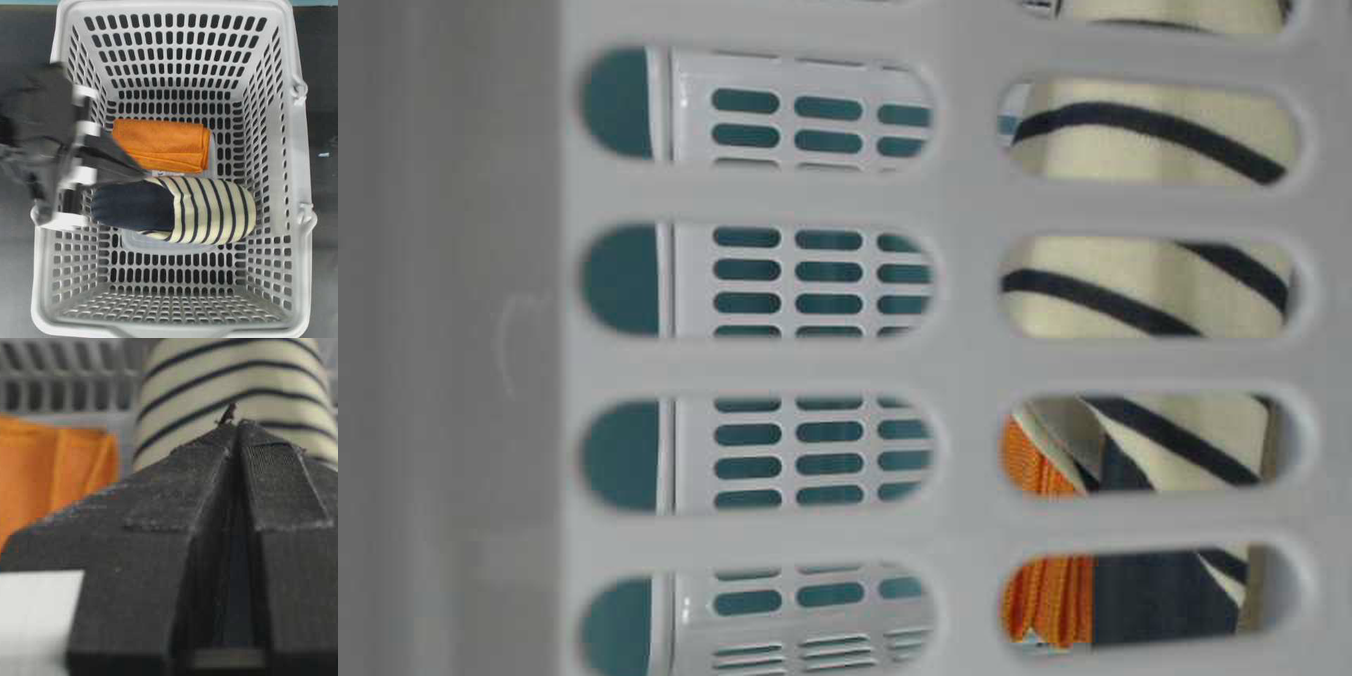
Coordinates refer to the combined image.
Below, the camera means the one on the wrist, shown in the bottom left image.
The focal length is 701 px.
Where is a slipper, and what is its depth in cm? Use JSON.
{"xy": [233, 362], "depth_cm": 34.6}
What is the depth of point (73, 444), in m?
0.341
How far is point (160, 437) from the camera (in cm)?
33.2
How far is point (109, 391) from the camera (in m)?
0.477
